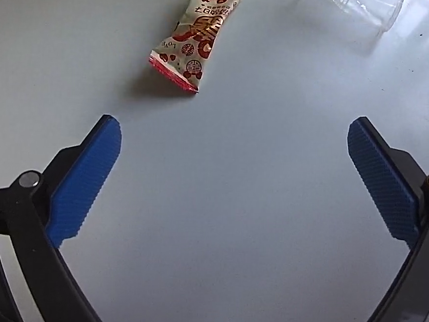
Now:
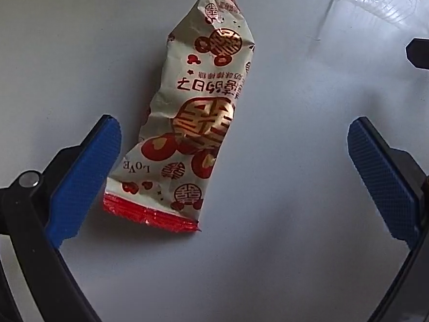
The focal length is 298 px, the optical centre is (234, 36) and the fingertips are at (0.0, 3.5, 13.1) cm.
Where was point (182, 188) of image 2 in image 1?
[191, 62]
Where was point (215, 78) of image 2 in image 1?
[216, 8]
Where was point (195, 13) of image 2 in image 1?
out of view
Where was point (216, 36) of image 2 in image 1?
out of view
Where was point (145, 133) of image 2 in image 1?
[175, 32]
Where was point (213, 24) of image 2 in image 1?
out of view
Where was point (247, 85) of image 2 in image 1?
[233, 15]
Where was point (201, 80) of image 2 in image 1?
[208, 9]
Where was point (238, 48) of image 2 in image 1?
out of view
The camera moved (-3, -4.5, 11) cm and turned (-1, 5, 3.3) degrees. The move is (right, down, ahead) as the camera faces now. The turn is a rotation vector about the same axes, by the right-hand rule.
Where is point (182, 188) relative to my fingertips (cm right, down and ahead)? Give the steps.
Match in image 1: (191, 62)
Lens distortion: too large to triangulate
Depth ≈ 11.2 cm
Right of the camera ≈ -2.2 cm
Down from the camera ≈ 6.4 cm
From the fingertips = (right, down, depth) - fingertips = (-2.2, 6.4, 11.2) - (0.0, 3.5, 13.1) = (-2.2, 2.9, -1.9) cm
Between the fingers? no
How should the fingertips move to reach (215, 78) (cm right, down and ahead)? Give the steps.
Match in image 1: (216, 8)
Lens distortion: small
Without the rotation = (216, 8) rotated by (1, -5, -3.3) degrees = (188, 4)
Shift in y = 4 - 78 = -74 px
Pixels from centre = 4 - 36 = -32 px
Depth = (focal length * move down - pixels from centre * move ahead) / shift = (298 * (-4.5) - (-32) * 11) / (-74) = (-1341 - (-352)) / (-74) = -989 / (-74) = 13.4 cm
Right of the camera = (x - centre x) * depth / focal length = (215 - 234) * 13.4 / 298 = -0.9 cm
Down from the camera = (y - centre y) * depth / focal length = (78 - 36) * 13.4 / 298 = 1.9 cm
From the fingertips = (right, down, depth) - fingertips = (-0.9, 1.9, 13.4) - (0.0, 3.5, 13.1) = (-0.9, -1.6, 0.3) cm
Between the fingers? maybe
